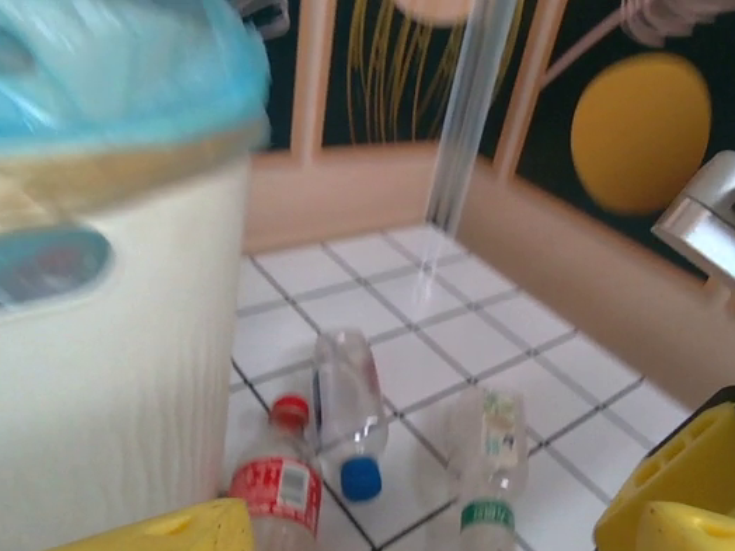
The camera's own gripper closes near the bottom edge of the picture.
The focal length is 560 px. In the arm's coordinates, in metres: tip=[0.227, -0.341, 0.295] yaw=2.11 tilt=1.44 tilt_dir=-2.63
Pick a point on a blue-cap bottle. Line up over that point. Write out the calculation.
Blue-cap bottle: at (348, 407)
Spot straight below the gripper: below the picture
Offset right in the picture ≈ -0.022 m
Offset up in the picture ≈ 0.272 m
Picture right, in the arm's axes = (cos(yaw), sin(yaw)) = (cos(2.11), sin(2.11)) = (-0.513, 0.858)
Picture up, in the arm's axes = (-sin(yaw), cos(yaw)) = (-0.858, -0.513)
Move = offset right * picture right + offset up * picture up = -0.022 * (-0.513, 0.858) + 0.272 * (-0.858, -0.513) = (-0.222, -0.158) m
Target = tip + move = (0.227, -0.341) + (-0.222, -0.158) = (0.005, -0.499) m
Distance to move = sqrt((-0.222)^2 + (-0.158)^2) = 0.272 m
Lined up before moving (within 0.02 m)? 0.272 >= 0.02, so no
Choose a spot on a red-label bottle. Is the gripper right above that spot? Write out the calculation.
Red-label bottle: at (278, 491)
Spot straight below the gripper: below the picture
Offset right in the picture ≈ -0.055 m
Offset up in the picture ≈ 0.174 m
Picture right, in the arm's axes = (cos(yaw), sin(yaw)) = (cos(2.11), sin(2.11)) = (-0.513, 0.858)
Picture up, in the arm's axes = (-sin(yaw), cos(yaw)) = (-0.858, -0.513)
Move = offset right * picture right + offset up * picture up = -0.055 * (-0.513, 0.858) + 0.174 * (-0.858, -0.513) = (-0.121, -0.136) m
Target = tip + move = (0.227, -0.341) + (-0.121, -0.136) = (0.106, -0.477) m
Distance to move = sqrt((-0.121)^2 + (-0.136)^2) = 0.182 m
Lined up (within 0.02 m)? 0.182 >= 0.02, so no
